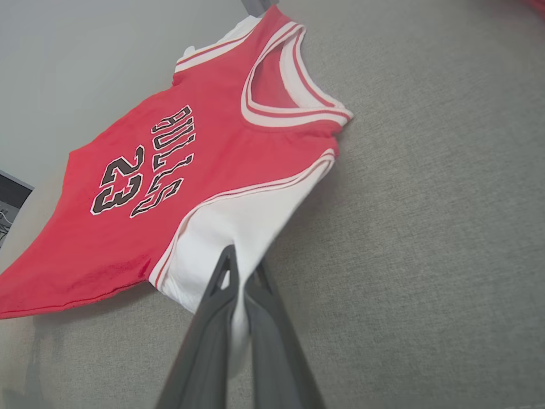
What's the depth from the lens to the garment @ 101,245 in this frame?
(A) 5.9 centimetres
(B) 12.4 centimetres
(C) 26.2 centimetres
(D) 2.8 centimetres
C
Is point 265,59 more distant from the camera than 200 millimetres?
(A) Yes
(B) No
A
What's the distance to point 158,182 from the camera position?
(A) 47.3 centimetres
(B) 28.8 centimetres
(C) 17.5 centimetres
B
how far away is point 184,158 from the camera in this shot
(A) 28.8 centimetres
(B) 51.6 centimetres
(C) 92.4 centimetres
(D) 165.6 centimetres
A
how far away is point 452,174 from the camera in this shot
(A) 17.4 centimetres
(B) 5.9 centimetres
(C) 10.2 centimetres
A
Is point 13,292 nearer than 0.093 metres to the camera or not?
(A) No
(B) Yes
A
